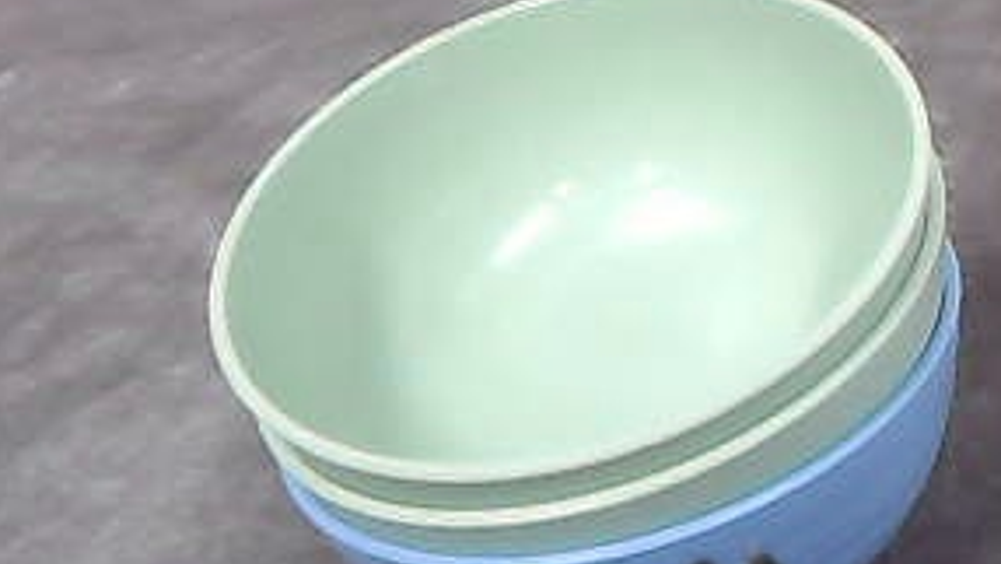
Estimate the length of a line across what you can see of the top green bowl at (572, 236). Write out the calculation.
Real span ≈ 12.8 cm
Edges: (236, 390), (913, 85)
Span in the image = √((913 - 236)² + (390 - 85)²) = 743 px
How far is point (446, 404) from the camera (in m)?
0.345
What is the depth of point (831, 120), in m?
0.314
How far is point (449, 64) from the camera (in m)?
0.326
